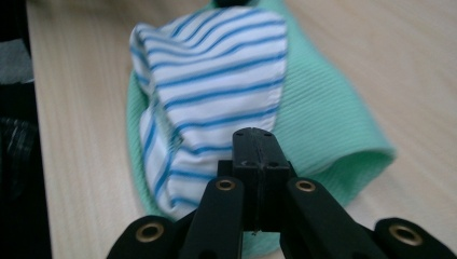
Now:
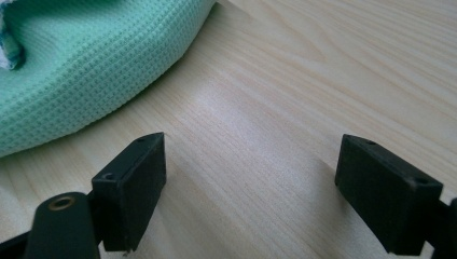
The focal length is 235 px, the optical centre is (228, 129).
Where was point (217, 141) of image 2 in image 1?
hidden
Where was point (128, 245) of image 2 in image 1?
on the gripper
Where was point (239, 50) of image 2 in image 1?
[415, 122]
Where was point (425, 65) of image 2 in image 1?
out of view
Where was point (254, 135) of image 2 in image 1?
[437, 226]
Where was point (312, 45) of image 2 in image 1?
out of view
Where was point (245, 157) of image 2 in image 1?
hidden
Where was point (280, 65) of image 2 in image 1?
out of view
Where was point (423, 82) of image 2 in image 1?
out of view
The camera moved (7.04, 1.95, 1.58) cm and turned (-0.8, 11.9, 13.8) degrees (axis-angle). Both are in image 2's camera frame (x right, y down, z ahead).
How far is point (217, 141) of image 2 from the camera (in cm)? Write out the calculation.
Same point in image 1: hidden, so can't triangulate
Depth ≈ 11.4 cm
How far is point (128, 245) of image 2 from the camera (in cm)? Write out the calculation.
Same point in image 1: it moves with the camera, so can't triangulate
Depth ≈ 6.2 cm
